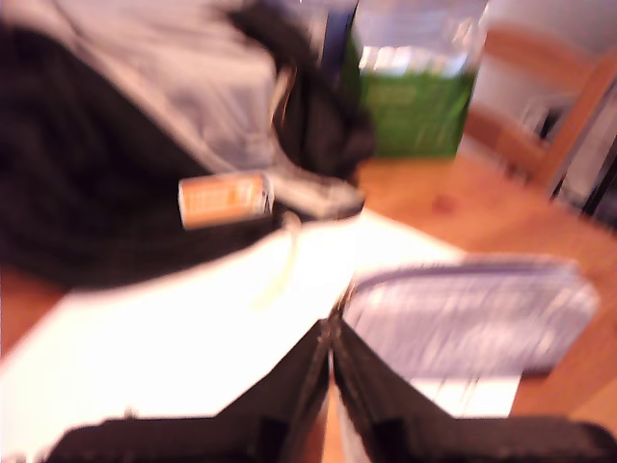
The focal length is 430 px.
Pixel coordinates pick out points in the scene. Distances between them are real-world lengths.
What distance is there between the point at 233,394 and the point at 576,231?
1.486 feet

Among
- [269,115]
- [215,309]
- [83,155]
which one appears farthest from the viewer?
[269,115]

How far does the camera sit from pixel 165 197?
1.469 ft

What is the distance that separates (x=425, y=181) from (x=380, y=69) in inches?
6.09

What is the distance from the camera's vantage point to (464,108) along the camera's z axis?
605 mm

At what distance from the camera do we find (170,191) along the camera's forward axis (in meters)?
0.449

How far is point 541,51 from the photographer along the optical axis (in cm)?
67.1

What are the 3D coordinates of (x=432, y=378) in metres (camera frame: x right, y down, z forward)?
(0.085, 0.103, 0.317)

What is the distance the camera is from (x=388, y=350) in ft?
0.970

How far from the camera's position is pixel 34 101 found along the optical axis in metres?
0.360

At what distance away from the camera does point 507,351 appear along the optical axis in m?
0.306

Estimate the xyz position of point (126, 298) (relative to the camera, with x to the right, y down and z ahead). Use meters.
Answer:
(-0.149, 0.049, 0.348)

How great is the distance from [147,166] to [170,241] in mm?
93

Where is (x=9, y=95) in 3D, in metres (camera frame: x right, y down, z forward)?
(-0.245, -0.113, 0.349)

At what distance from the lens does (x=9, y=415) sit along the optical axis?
260 millimetres

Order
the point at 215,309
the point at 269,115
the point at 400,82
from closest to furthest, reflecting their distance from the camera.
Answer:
the point at 215,309 < the point at 269,115 < the point at 400,82

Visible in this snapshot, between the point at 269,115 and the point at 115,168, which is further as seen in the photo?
the point at 269,115

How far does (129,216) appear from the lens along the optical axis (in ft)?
1.372

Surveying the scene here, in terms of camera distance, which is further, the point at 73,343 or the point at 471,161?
the point at 471,161

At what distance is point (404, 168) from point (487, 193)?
114 mm

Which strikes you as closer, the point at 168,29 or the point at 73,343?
the point at 73,343

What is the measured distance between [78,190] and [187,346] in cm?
18.5

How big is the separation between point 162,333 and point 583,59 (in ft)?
2.189
